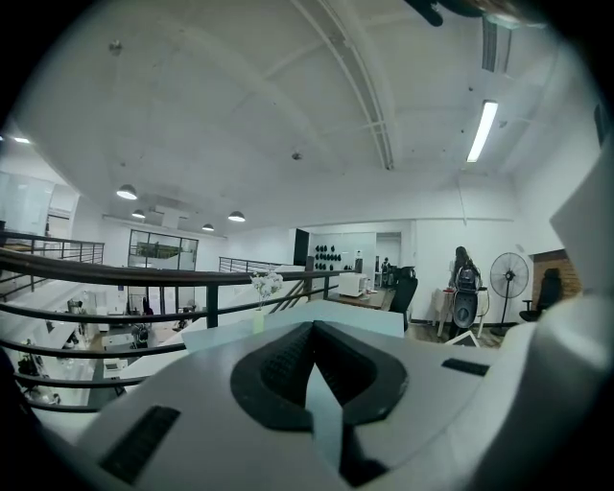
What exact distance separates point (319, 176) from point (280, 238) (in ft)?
7.75

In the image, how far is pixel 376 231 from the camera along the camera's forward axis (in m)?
4.63

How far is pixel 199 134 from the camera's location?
2.18 meters

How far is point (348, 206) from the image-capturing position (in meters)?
3.35

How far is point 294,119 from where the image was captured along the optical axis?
200.6cm

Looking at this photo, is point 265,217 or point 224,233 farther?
point 224,233

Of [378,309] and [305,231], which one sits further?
[305,231]

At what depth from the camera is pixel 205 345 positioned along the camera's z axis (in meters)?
0.46

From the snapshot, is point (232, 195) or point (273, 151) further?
point (232, 195)

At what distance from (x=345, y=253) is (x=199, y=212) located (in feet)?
21.88

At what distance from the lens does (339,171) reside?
3.40 metres

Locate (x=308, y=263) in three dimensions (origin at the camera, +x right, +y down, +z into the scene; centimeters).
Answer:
(0.0, 48.0, 410.5)

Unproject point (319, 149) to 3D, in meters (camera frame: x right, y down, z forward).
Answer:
(0.238, -2.024, 2.667)

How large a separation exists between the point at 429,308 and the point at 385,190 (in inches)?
105.26

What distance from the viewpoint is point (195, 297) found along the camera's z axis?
18.949ft

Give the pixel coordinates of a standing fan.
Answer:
[508,281]

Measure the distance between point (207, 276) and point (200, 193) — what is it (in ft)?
18.26

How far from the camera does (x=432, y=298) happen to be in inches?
89.82
